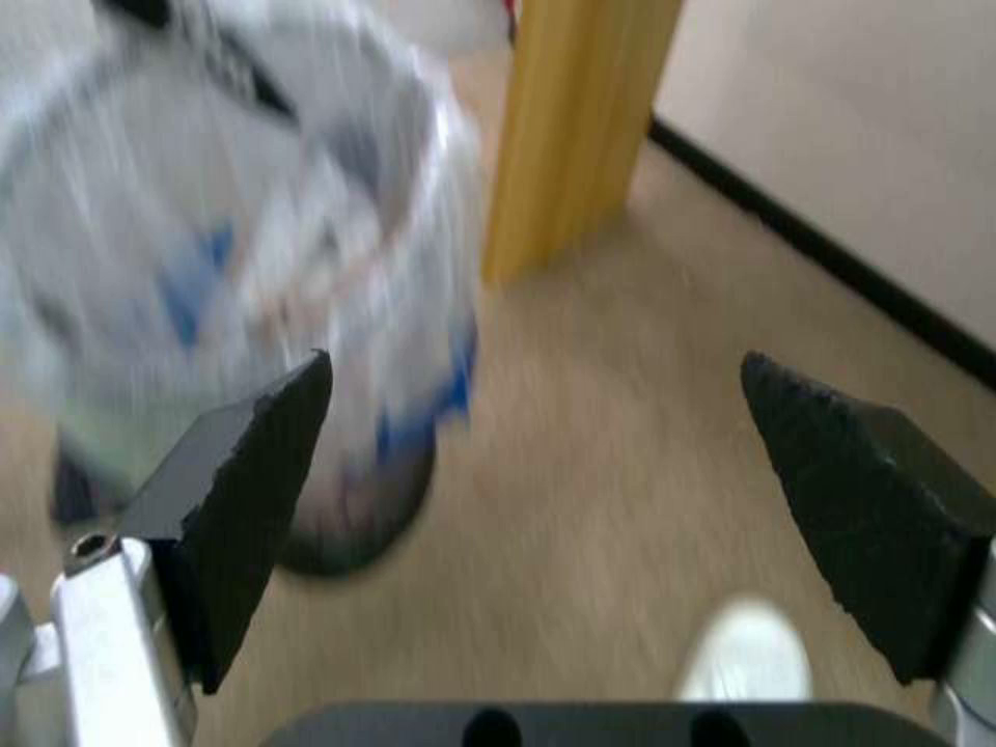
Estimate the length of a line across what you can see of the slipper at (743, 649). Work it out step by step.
True size ~ 11.4 cm
Opposite edges: (692, 649), (805, 649)
Size in the image = 805 - 692 = 113 px
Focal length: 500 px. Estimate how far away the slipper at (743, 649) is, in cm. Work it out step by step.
Distance from the camera = focal length * true size / size in the image = 500 * 11.4 / 113 = 50.4 cm
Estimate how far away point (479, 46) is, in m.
1.30
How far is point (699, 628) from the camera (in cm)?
53.3
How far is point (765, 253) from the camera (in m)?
0.96
